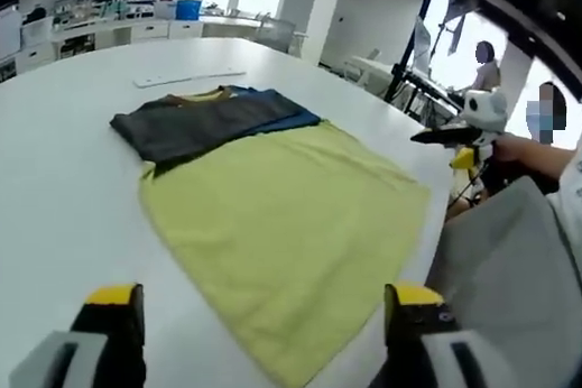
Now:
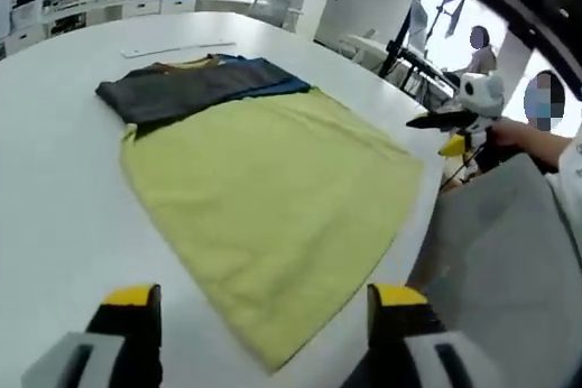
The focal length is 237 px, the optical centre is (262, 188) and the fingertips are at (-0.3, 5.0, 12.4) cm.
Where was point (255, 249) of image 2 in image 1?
[271, 286]
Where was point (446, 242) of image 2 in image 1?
[454, 264]
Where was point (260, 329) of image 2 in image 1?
[279, 360]
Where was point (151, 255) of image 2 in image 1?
[175, 292]
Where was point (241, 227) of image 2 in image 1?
[259, 266]
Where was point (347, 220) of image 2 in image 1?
[356, 254]
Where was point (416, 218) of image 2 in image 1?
[423, 247]
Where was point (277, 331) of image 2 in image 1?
[294, 360]
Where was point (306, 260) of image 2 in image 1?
[317, 296]
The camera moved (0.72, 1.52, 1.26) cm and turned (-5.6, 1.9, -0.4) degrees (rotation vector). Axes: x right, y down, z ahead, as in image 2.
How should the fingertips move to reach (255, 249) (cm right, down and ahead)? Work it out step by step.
Match in image 1: (271, 286)
Lens distortion: too large to triangulate
Estimated depth: about 16.9 cm
Right of the camera: about -0.5 cm
Down from the camera: about 4.5 cm
From the fingertips = (right, down, depth) - fingertips = (-0.5, 4.5, 16.9) - (-0.3, 5.0, 12.4) = (-0.2, -0.5, 4.5) cm
Would the fingertips close on that exact spot? no
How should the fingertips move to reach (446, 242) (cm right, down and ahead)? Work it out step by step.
Match in image 1: (454, 264)
Lens distortion: too large to triangulate
Estimated depth: about 21.0 cm
Right of the camera: about 21.7 cm
Down from the camera: about 6.4 cm
From the fingertips = (right, down, depth) - fingertips = (21.7, 6.4, 21.0) - (-0.3, 5.0, 12.4) = (22.0, 1.4, 8.6) cm
Would the fingertips close on that exact spot? no
